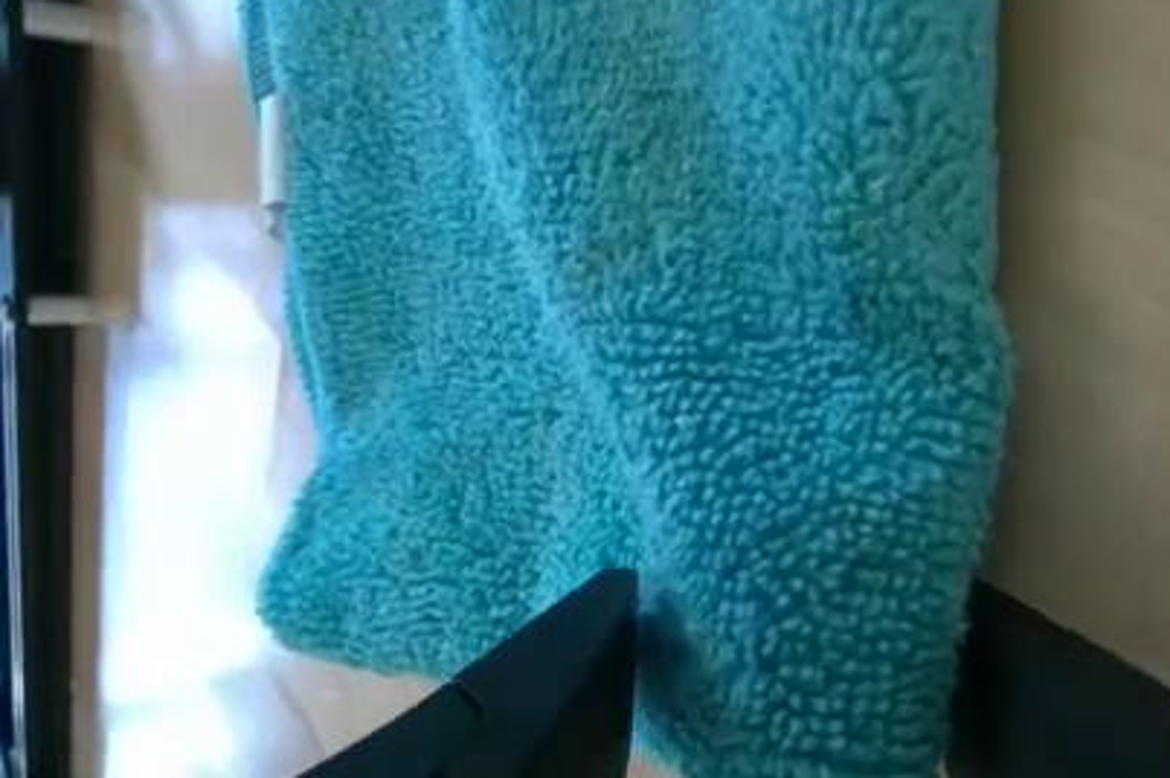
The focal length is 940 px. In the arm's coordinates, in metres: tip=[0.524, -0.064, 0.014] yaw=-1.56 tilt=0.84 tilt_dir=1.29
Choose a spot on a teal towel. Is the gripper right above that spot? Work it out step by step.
Teal towel: pixel (648, 335)
Going straight down, the gripper lands at: (792, 613)
Error right in the picture ≈ -0.016 m
Error up in the picture ≈ 0.032 m
Picture right, in the arm's axes = (cos(yaw), sin(yaw)) = (cos(-1.56), sin(-1.56)) = (0.011, -1.000)
Picture up, in the arm's axes = (-sin(yaw), cos(yaw)) = (1.000, 0.011)
Move = error right × picture right + error up × picture up = -0.016 × (0.011, -1.000) + 0.032 × (1.000, 0.011) = (0.032, 0.016) m
Goal = tip + move = (0.524, -0.064) + (0.032, 0.016) = (0.556, -0.048) m
Length of the move = √(0.032² + 0.016²) = 0.036 m
Lined up (within 0.02 m)? 0.036 ≥ 0.02, so no
